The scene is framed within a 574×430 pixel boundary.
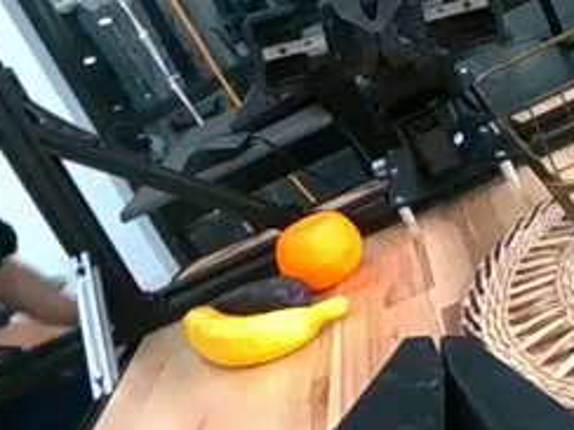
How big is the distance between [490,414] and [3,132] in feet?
2.454

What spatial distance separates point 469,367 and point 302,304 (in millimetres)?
557

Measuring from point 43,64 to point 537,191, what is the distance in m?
3.628

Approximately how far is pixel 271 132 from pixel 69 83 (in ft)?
10.021

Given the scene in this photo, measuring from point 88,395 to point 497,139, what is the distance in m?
0.499

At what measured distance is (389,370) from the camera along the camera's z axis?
9.0cm

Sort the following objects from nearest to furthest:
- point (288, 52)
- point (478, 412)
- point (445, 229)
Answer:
point (478, 412), point (288, 52), point (445, 229)

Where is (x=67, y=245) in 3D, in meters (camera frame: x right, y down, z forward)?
(-0.218, 0.031, 0.796)

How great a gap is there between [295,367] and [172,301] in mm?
279

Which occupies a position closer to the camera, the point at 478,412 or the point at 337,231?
the point at 478,412

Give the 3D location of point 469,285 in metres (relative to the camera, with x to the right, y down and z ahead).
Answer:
(0.135, 0.052, 0.548)

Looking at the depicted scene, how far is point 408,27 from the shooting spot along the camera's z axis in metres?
0.568

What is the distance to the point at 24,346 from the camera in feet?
3.019

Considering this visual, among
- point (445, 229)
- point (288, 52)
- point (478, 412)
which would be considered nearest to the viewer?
point (478, 412)

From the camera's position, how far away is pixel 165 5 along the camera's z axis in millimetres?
3805

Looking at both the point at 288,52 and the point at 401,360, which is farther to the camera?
the point at 288,52

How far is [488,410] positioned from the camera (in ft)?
0.254

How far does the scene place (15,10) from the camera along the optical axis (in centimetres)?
386.3

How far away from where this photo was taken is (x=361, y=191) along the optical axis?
856 mm

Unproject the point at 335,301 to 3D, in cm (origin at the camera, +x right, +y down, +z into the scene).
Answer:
(4.0, 7.0, 61.3)

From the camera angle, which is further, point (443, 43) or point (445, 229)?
point (445, 229)

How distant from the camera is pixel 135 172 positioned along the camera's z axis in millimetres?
768

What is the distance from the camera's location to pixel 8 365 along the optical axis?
0.894m
